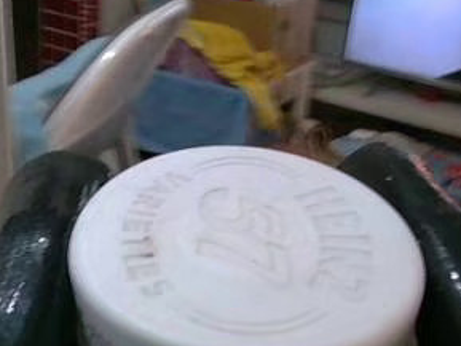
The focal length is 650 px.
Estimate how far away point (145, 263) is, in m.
0.064
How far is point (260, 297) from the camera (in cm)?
6.1
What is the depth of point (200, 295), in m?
0.061
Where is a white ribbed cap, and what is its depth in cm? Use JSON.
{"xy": [248, 284], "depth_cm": 6.2}
